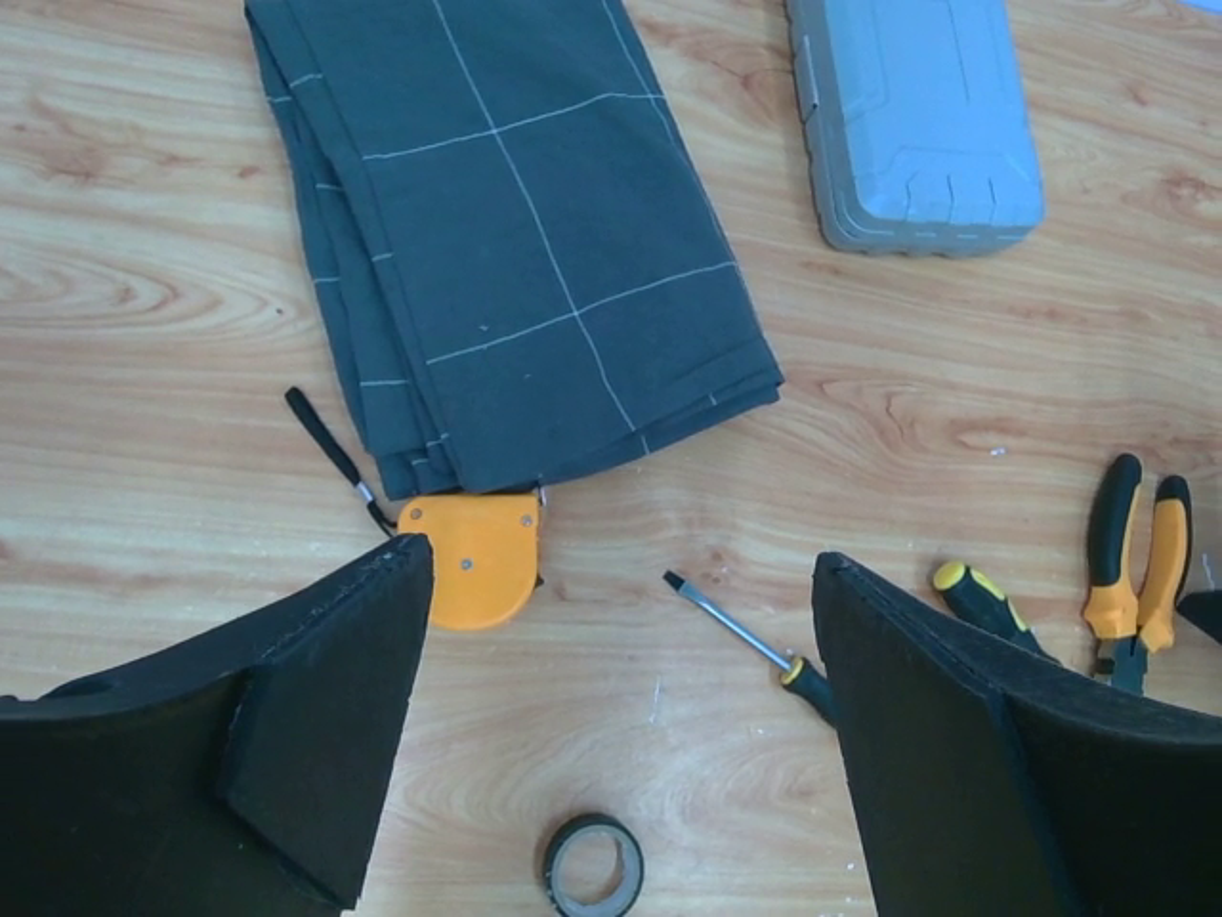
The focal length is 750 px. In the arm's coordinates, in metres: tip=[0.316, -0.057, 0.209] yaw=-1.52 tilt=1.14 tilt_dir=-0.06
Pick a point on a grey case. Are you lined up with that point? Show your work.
Grey case: pixel (909, 85)
Where the gripper would land, going straight down: (523, 608)
Gap right in the picture ≈ 0.182 m
Gap up in the picture ≈ 0.274 m
Picture right, in the arm's axes = (cos(yaw), sin(yaw)) = (cos(-1.52), sin(-1.52)) = (0.051, -0.999)
Picture up, in the arm's axes = (-sin(yaw), cos(yaw)) = (0.999, 0.051)
Move = gap right * picture right + gap up * picture up = 0.182 * (0.051, -0.999) + 0.274 * (0.999, 0.051) = (0.283, -0.168) m
Target = tip + move = (0.316, -0.057) + (0.283, -0.168) = (0.599, -0.225) m
Distance to move = sqrt(0.283^2 + (-0.168)^2) = 0.329 m
Lined up (within 0.02 m)? 0.329 >= 0.02, so no
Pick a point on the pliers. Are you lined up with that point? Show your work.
Pliers: pixel (1135, 625)
Where the gripper would land, going straight down: (523, 608)
Gap right in the picture ≈ 0.325 m
Gap up in the picture ≈ 0.004 m
Picture right, in the arm's axes = (cos(yaw), sin(yaw)) = (cos(-1.52), sin(-1.52)) = (0.051, -0.999)
Picture up, in the arm's axes = (-sin(yaw), cos(yaw)) = (0.999, 0.051)
Move = gap right * picture right + gap up * picture up = 0.325 * (0.051, -0.999) + 0.004 * (0.999, 0.051) = (0.021, -0.324) m
Target = tip + move = (0.316, -0.057) + (0.021, -0.324) = (0.337, -0.381) m
Distance to move = sqrt(0.021^2 + (-0.324)^2) = 0.325 m
Lined up (within 0.02 m)? 0.325 >= 0.02, so no
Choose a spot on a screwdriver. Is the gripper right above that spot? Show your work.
Screwdriver: pixel (799, 677)
Where the gripper would land, going straight down: (523, 608)
Gap right in the picture ≈ 0.131 m
Gap up in the picture ≈ -0.026 m
Picture right, in the arm's axes = (cos(yaw), sin(yaw)) = (cos(-1.52), sin(-1.52)) = (0.051, -0.999)
Picture up, in the arm's axes = (-sin(yaw), cos(yaw)) = (0.999, 0.051)
Move = gap right * picture right + gap up * picture up = 0.131 * (0.051, -0.999) + (-0.026) * (0.999, 0.051) = (-0.019, -0.132) m
Target = tip + move = (0.316, -0.057) + (-0.019, -0.132) = (0.297, -0.189) m
Distance to move = sqrt((-0.019)^2 + (-0.132)^2) = 0.133 m
Lined up (within 0.02 m)? 0.133 >= 0.02, so no
